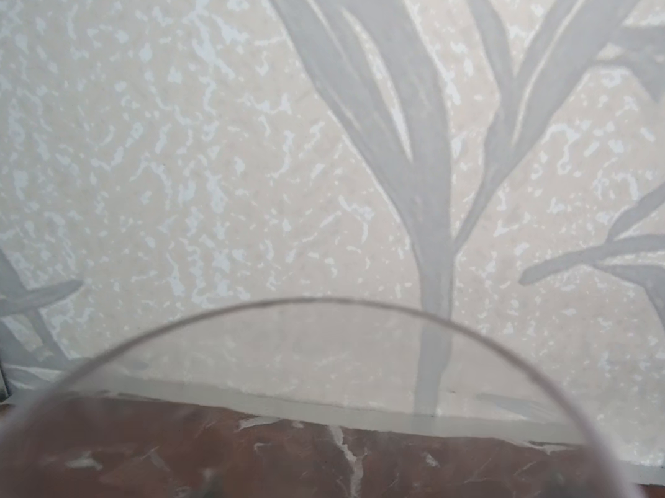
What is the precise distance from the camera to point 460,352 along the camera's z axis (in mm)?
317

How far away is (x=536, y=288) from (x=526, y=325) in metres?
0.029

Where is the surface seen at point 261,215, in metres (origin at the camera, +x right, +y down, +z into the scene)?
(-0.050, -0.022, 0.317)

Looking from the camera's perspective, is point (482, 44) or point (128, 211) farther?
point (128, 211)

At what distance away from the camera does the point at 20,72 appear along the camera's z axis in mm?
318

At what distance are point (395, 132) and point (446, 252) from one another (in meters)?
0.087

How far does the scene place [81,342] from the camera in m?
0.382

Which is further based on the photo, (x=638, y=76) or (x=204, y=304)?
(x=204, y=304)

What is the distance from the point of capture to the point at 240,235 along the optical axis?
32.5 centimetres

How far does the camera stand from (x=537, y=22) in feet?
0.808

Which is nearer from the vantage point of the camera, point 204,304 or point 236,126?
point 236,126

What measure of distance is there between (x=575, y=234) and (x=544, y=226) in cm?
2.3

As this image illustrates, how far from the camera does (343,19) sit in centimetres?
26.8

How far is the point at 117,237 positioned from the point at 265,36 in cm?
18.2

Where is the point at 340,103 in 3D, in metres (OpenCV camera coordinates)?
(0.007, -0.089, 0.283)

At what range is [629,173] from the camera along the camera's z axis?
0.258 m

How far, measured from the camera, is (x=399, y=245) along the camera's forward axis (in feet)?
0.994
